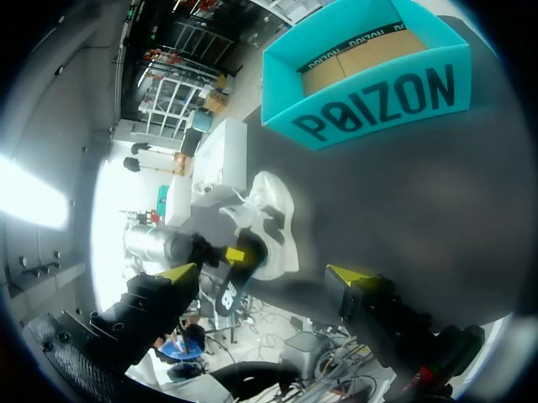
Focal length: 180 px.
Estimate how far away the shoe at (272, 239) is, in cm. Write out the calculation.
Real size ≈ 22.6 cm
Endpoints: (249, 192), (289, 271)
Size in pixels = √((289 − 249)² + (271 − 192)²) = 89 px
Depth = focal length × real size / size in pixels = 180 × 22.6 / 89 = 45.7 cm
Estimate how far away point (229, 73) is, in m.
2.898
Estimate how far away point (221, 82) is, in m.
2.797
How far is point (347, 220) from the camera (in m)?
0.326
